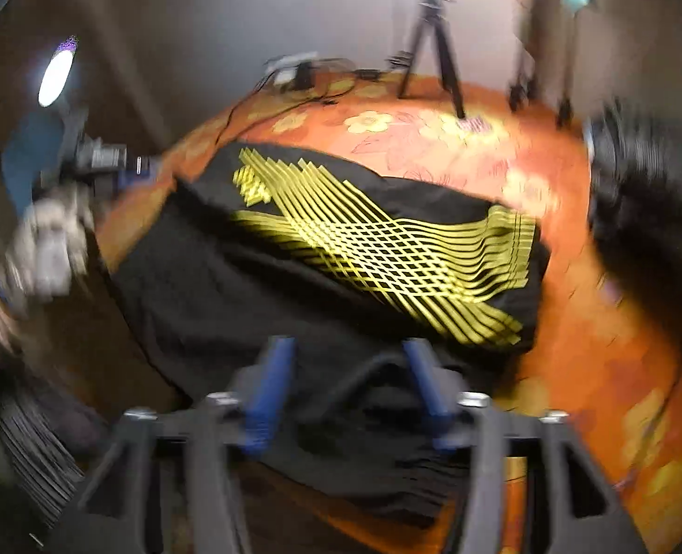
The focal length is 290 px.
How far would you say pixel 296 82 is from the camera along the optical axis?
1.686 feet

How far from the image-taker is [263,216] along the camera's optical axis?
277mm

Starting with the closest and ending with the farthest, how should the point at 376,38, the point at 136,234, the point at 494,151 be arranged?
the point at 494,151 → the point at 136,234 → the point at 376,38

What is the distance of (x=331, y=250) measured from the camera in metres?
0.236

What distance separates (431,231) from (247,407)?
199 millimetres

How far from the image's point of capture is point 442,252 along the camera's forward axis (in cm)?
21.2

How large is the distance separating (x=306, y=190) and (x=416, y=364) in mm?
232

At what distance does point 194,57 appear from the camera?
738 mm

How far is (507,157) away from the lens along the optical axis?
0.291 metres

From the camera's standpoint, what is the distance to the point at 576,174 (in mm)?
257

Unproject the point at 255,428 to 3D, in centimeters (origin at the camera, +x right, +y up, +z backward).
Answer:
(-2.3, -4.1, -6.8)

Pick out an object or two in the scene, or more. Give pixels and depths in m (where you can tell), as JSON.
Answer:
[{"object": "orange bedspread", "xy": [600, 350]}, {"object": "pants", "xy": [231, 275], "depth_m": 0.265}]

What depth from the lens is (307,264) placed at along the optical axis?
245mm

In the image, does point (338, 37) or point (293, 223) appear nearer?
point (293, 223)

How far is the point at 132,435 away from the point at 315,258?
0.647ft

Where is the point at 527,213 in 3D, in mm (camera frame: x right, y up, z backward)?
(187, 64, -243)

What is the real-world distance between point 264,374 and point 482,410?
0.069m

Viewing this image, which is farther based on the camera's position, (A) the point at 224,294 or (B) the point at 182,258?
(B) the point at 182,258
